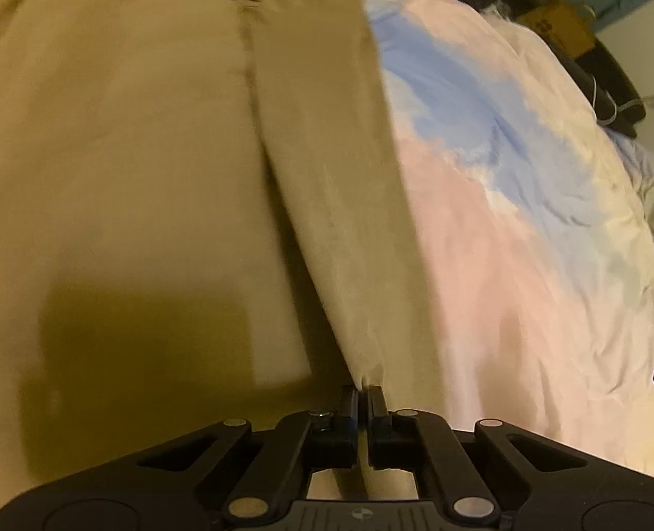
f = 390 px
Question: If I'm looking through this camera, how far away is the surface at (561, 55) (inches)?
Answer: 36.0

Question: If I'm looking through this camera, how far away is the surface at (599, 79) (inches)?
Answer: 46.1

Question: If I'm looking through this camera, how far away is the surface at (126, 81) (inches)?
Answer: 7.5

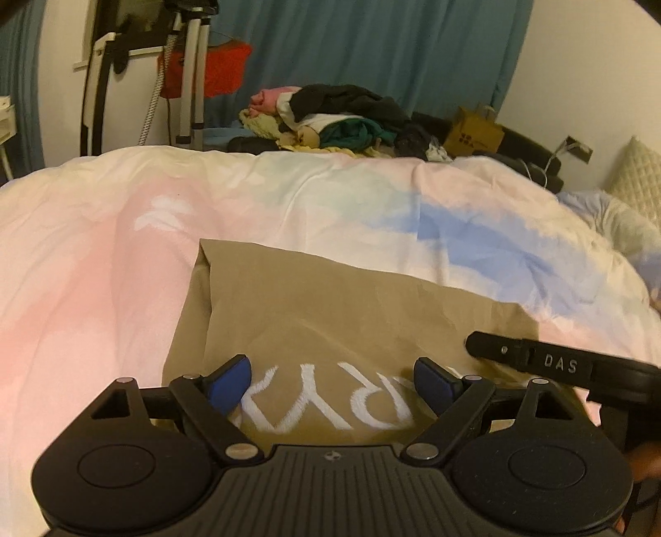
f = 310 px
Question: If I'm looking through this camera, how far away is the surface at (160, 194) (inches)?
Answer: 10.9

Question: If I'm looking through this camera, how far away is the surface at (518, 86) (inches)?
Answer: 54.3

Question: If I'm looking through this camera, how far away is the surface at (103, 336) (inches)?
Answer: 6.7

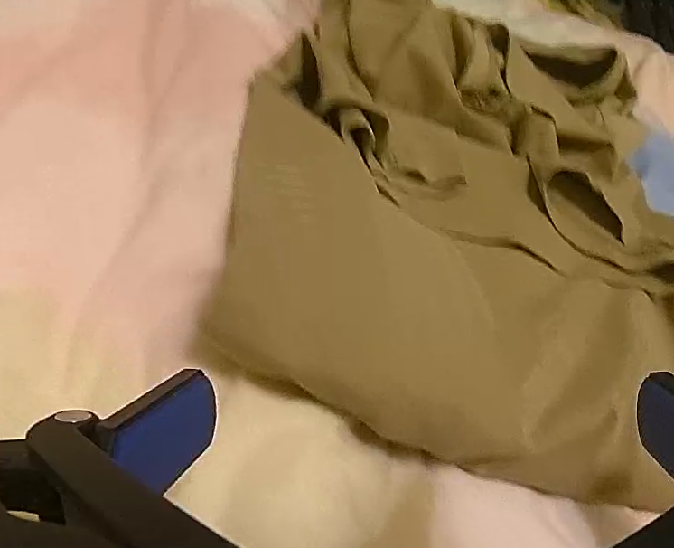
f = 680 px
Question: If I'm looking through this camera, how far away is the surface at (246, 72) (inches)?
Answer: 13.4

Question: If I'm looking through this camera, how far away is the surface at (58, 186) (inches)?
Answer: 10.9

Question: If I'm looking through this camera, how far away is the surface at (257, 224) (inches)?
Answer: 10.8

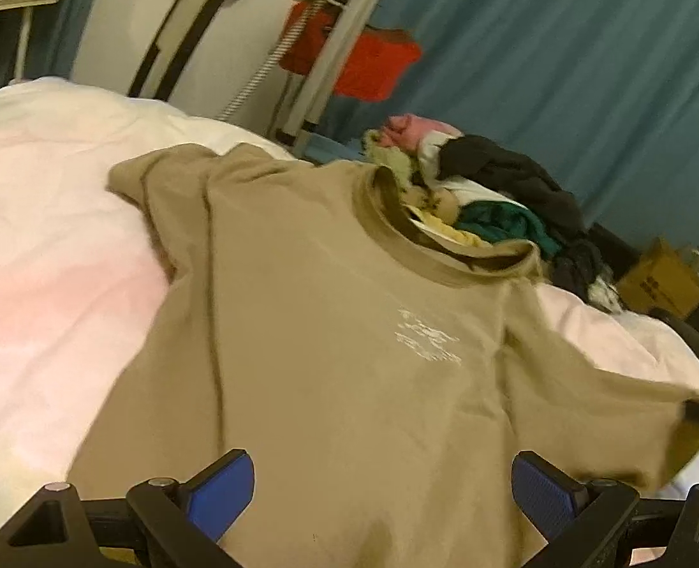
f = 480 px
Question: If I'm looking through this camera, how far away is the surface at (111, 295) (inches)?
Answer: 11.4

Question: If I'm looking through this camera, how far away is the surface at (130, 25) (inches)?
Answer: 56.2

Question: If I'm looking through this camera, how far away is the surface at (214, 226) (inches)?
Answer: 13.5

